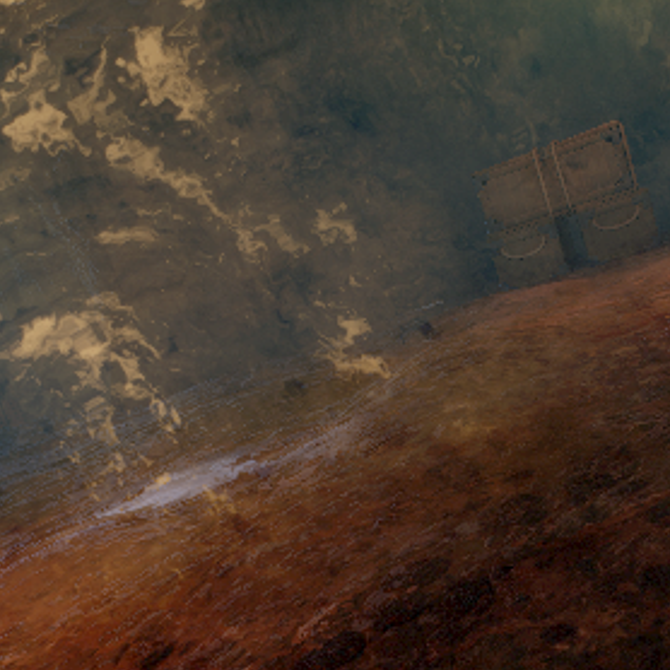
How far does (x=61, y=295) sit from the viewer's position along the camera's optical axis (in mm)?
16012

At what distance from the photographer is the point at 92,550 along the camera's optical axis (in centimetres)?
364

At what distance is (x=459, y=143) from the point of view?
1477 cm

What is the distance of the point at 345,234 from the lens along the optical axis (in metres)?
14.5

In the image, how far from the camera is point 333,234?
1444cm

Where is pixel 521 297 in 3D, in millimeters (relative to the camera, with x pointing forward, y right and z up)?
(8649, 2167, 399)

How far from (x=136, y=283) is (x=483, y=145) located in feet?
22.2

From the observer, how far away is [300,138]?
14322mm

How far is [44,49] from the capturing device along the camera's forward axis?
39.9 ft

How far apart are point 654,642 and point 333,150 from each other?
543 inches

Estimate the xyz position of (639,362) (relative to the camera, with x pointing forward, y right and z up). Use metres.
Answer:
(3.81, 1.59, -0.15)

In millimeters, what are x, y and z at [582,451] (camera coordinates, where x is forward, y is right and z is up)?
(2867, 973, -460)

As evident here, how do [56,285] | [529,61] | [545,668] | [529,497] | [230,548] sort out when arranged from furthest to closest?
[56,285] → [529,61] → [230,548] → [529,497] → [545,668]

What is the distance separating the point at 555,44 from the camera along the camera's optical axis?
45.4 ft

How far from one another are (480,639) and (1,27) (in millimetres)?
11384

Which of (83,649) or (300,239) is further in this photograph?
(300,239)

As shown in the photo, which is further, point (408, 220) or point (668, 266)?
point (408, 220)

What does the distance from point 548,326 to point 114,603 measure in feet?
13.1

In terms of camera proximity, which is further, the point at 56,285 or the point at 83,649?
the point at 56,285

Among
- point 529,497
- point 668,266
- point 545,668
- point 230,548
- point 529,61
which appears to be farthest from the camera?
point 529,61

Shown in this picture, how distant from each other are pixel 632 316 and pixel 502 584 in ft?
12.1

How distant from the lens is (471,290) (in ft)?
41.7

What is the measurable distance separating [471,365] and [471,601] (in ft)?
9.96
